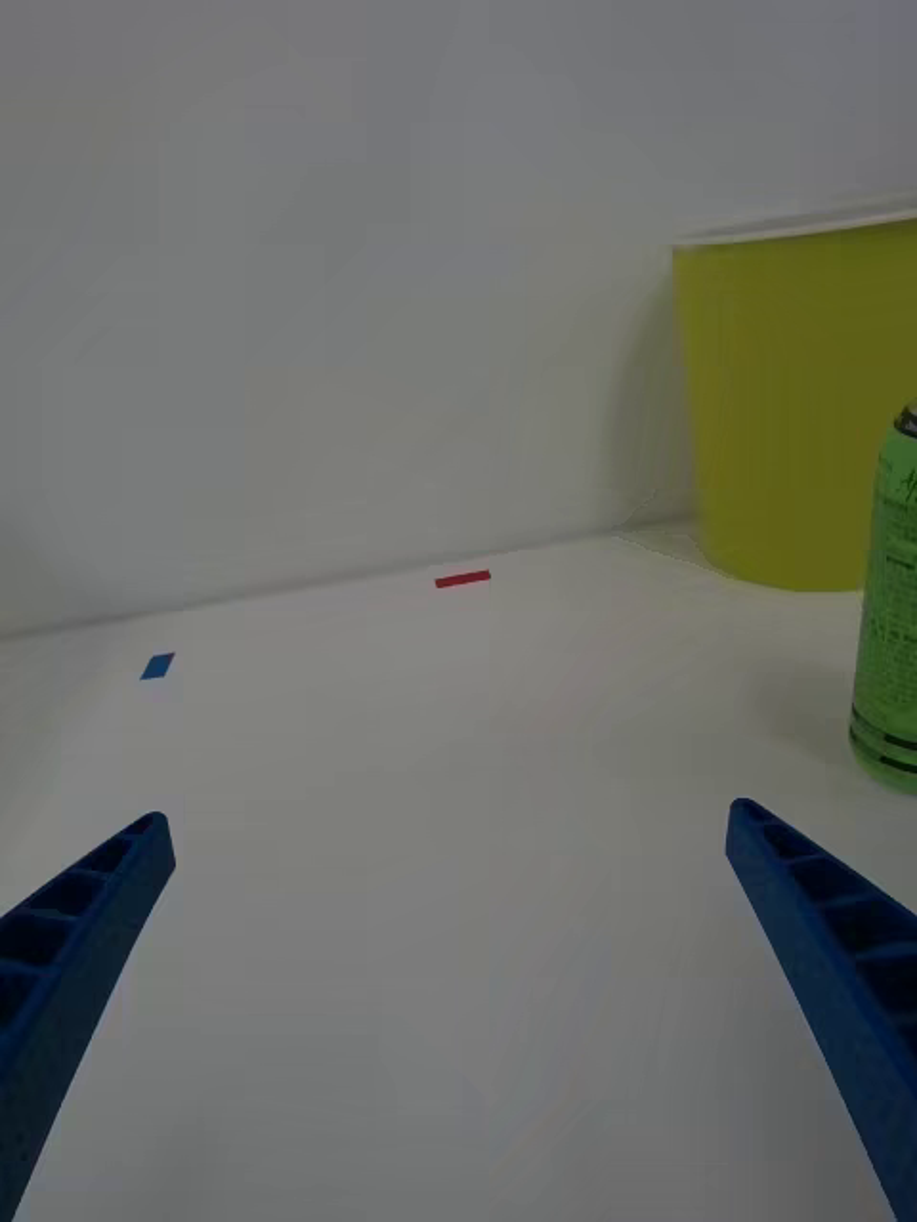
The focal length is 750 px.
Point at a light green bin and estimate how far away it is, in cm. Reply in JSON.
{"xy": [805, 422], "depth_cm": 45.4}
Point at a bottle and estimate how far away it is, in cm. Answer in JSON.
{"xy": [885, 608], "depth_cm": 31.1}
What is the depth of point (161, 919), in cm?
34.0
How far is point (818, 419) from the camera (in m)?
0.449
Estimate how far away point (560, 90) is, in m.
0.505
